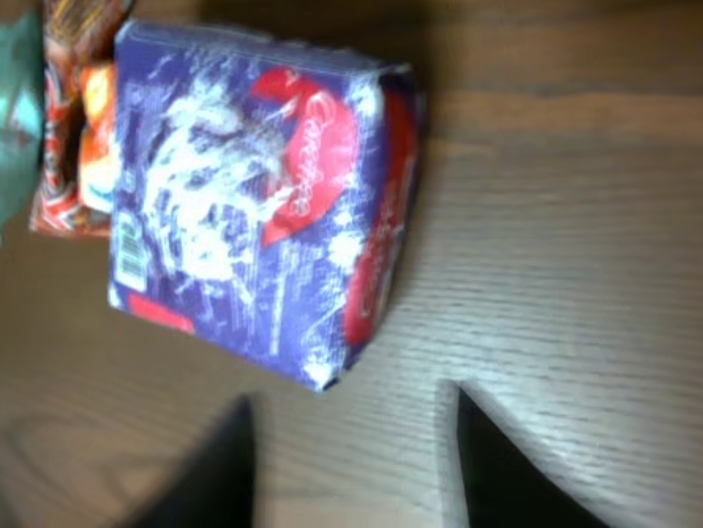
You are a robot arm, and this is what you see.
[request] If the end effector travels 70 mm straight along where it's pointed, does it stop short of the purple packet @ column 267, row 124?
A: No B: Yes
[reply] B
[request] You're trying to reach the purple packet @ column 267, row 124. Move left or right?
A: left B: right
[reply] A
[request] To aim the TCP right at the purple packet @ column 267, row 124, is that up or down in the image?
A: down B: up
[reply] B
